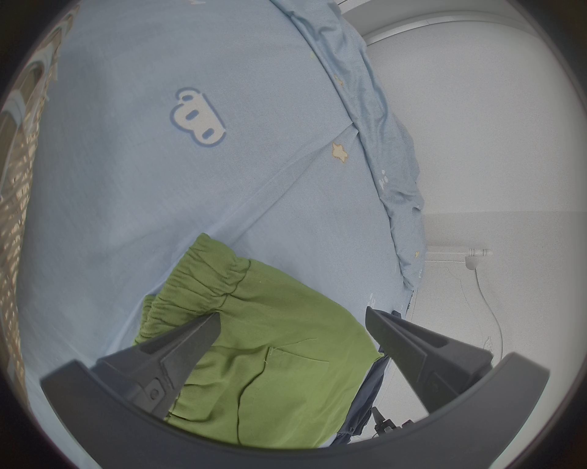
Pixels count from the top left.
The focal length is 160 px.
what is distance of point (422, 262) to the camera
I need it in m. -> 0.655 m
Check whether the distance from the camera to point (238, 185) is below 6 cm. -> no
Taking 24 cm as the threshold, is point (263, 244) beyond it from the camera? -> no
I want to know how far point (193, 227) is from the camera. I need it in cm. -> 9.1 cm
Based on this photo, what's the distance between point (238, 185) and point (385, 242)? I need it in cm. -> 38.8 cm
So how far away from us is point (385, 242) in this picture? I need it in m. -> 0.375 m
